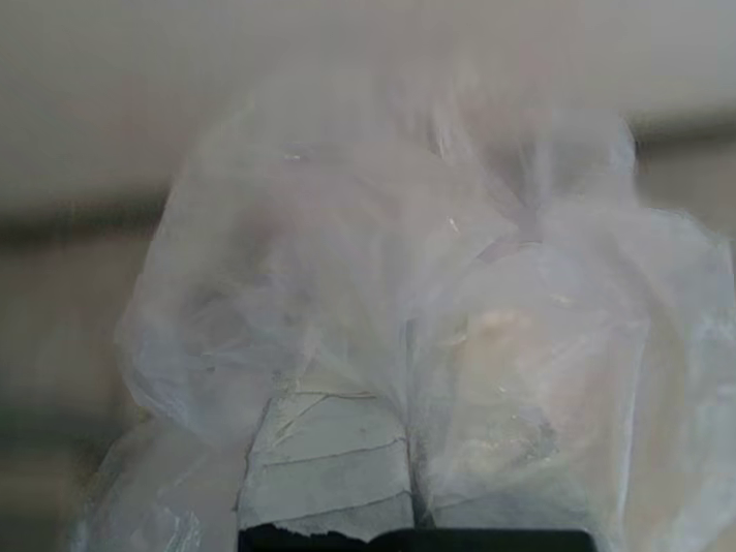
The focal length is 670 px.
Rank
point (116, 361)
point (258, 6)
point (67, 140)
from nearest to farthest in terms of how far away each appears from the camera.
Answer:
point (258, 6) → point (67, 140) → point (116, 361)

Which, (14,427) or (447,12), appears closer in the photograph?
(447,12)

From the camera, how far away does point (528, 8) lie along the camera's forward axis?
63.8 cm

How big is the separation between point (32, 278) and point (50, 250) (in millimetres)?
42

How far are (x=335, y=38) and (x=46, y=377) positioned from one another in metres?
0.526

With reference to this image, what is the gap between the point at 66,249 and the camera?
0.850m

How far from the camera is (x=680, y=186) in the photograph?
2.956 ft

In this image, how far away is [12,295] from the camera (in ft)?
2.709

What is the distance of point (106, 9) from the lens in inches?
20.98

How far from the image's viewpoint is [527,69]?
0.730m

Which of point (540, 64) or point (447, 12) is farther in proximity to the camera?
point (540, 64)

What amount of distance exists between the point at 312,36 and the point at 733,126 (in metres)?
0.632

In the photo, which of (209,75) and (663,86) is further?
(663,86)

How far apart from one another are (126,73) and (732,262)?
74.4 cm

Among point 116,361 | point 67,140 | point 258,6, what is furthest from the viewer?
point 116,361

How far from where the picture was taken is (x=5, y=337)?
31.78 inches

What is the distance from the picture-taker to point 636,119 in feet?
2.904

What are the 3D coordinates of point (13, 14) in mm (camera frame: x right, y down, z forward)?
(-287, -211, 517)

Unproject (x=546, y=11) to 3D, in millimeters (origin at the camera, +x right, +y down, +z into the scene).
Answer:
(169, -253, 647)

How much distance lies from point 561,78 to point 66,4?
1.703ft

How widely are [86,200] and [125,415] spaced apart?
268 mm

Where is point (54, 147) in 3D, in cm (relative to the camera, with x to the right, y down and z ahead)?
(-33.8, -13.8, 69.5)

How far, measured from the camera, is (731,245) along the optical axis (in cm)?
87.4
